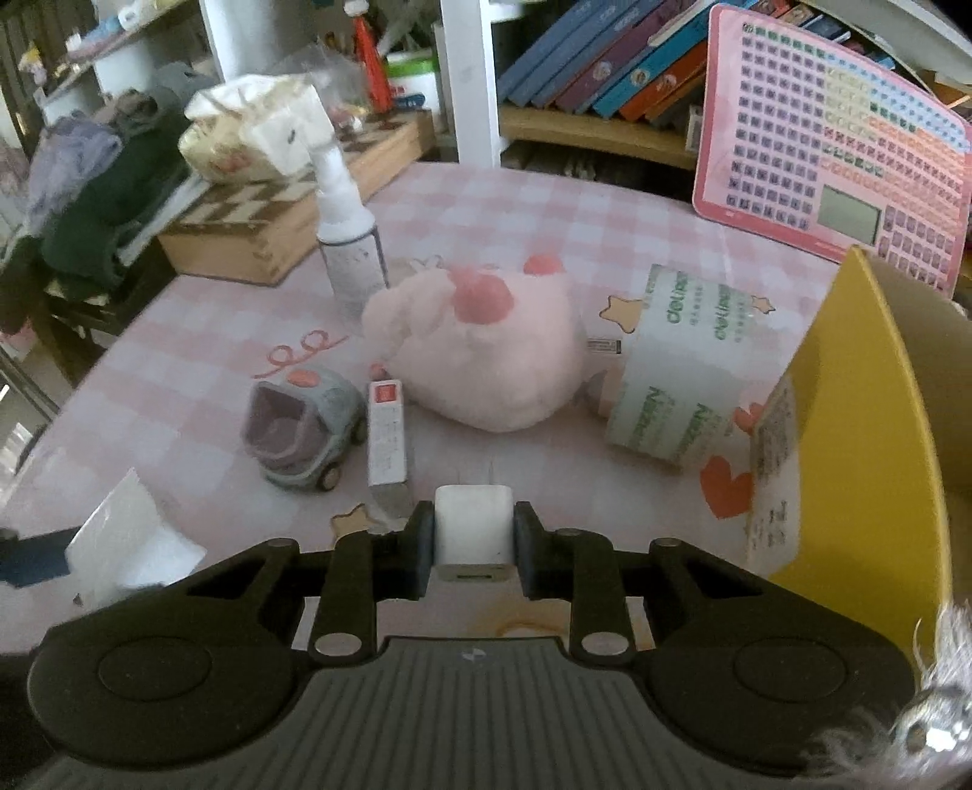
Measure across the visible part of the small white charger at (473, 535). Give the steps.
True size ≈ 2.9 cm
Edge pixels: (472, 485), (474, 581)
Size in the image = √((474 - 472)² + (581 - 485)²) = 96 px
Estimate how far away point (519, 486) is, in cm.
20.3
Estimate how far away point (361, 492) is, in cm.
20.7
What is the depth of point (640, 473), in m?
0.20
